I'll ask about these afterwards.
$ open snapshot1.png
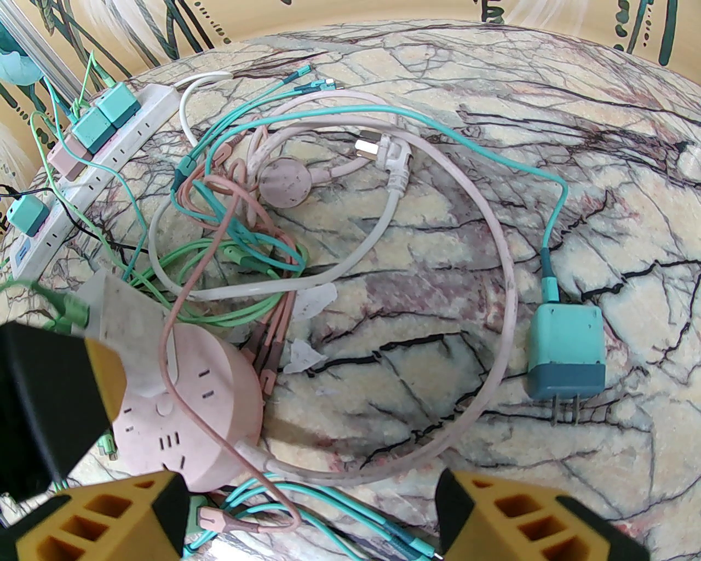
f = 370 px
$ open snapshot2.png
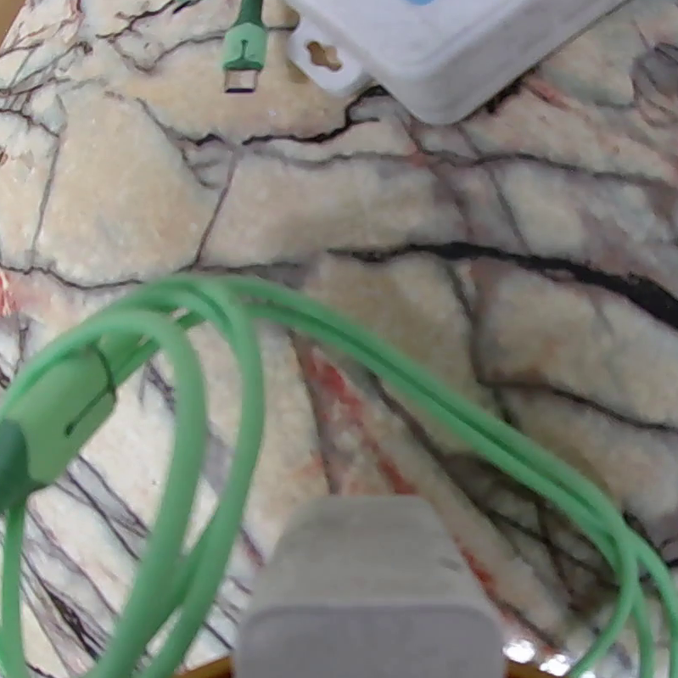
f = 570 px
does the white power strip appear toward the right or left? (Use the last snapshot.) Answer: right
